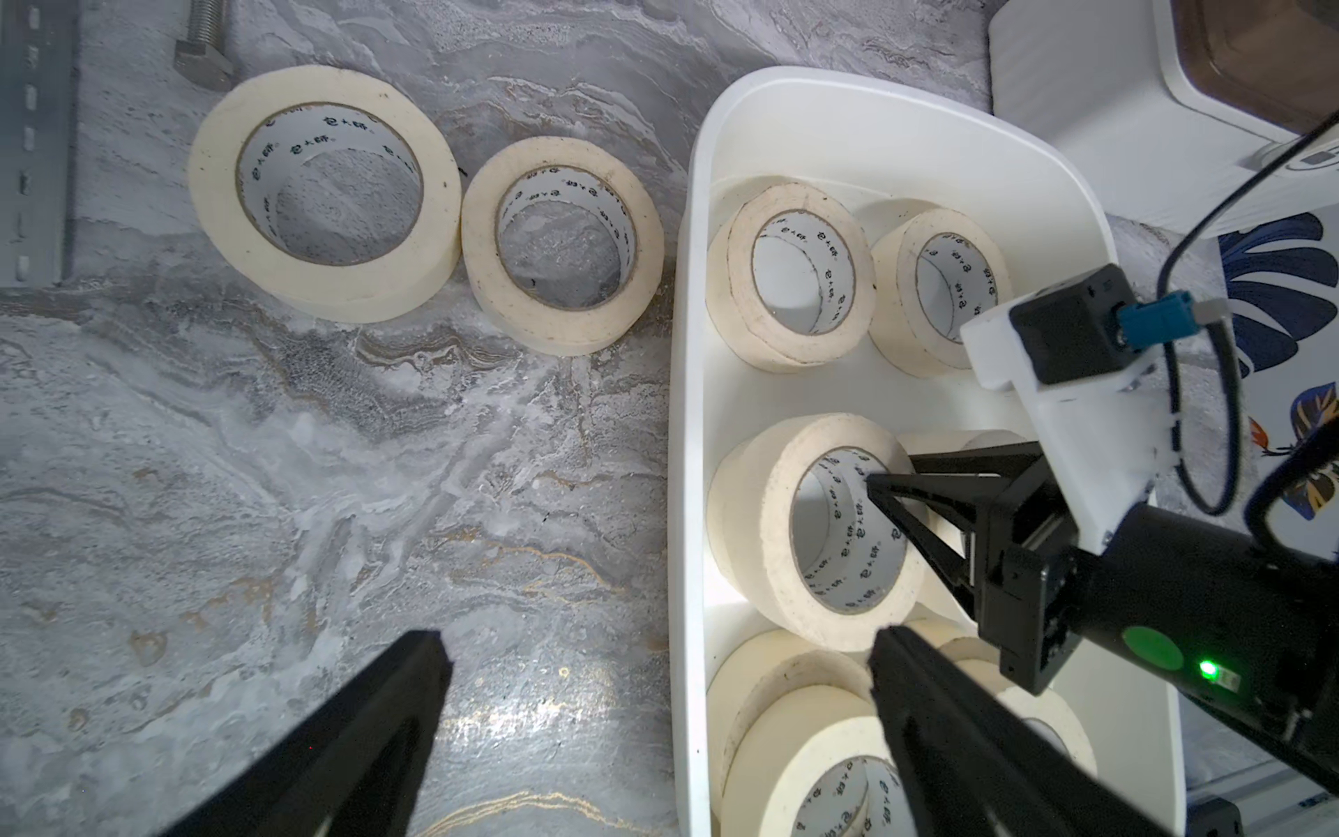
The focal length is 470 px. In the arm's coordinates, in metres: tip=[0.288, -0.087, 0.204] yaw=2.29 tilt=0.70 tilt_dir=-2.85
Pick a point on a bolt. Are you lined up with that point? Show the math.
Bolt: at (202, 62)
Spot straight below the gripper: (554, 539)
Error right in the image ≈ -0.183 m
Error up in the image ≈ 0.228 m
Image right, in the arm's axes = (cos(yaw), sin(yaw)) = (cos(2.29), sin(2.29)) = (-0.659, 0.752)
Image up, in the arm's axes = (-sin(yaw), cos(yaw)) = (-0.752, -0.659)
Move = error right · image right + error up · image up = -0.183 · (-0.659, 0.752) + 0.228 · (-0.752, -0.659) = (-0.051, -0.288) m
Target = tip + move = (0.288, -0.087) + (-0.051, -0.288) = (0.237, -0.375) m
Length of the move = √((-0.051)² + (-0.288)²) = 0.292 m
Lined up (within 0.02 m)? 0.292 ≥ 0.02, so no
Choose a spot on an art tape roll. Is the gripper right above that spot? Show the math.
Art tape roll: at (541, 169)
Spot straight below the gripper: (554, 539)
Error right in the image ≈ -0.016 m
Error up in the image ≈ 0.194 m
Image right, in the arm's axes = (cos(yaw), sin(yaw)) = (cos(2.29), sin(2.29)) = (-0.659, 0.752)
Image up, in the arm's axes = (-sin(yaw), cos(yaw)) = (-0.752, -0.659)
Move = error right · image right + error up · image up = -0.016 · (-0.659, 0.752) + 0.194 · (-0.752, -0.659) = (-0.135, -0.140) m
Target = tip + move = (0.288, -0.087) + (-0.135, -0.140) = (0.153, -0.227) m
Length of the move = √((-0.135)² + (-0.140)²) = 0.194 m
Lined up (within 0.02 m)? 0.194 ≥ 0.02, so no
